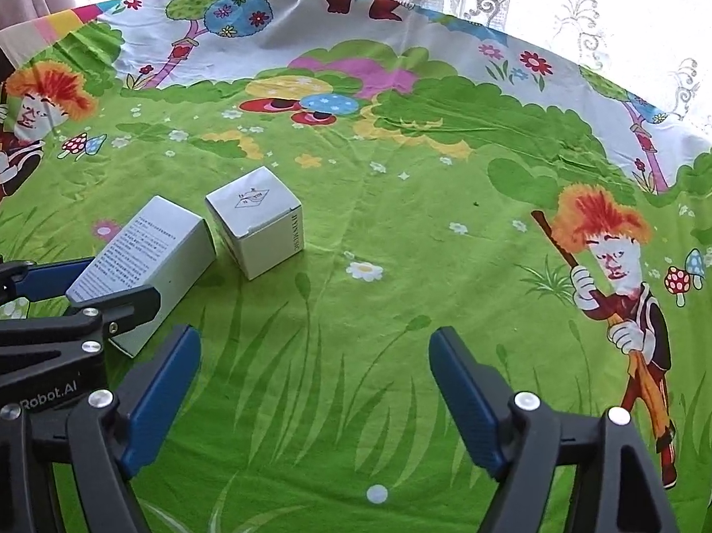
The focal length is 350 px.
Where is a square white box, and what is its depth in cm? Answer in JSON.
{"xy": [257, 213], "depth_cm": 18.1}
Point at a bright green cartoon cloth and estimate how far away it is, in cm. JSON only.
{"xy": [480, 185], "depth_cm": 25.3}
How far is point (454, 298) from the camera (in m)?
0.20
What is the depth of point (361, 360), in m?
0.17
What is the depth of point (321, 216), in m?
0.23
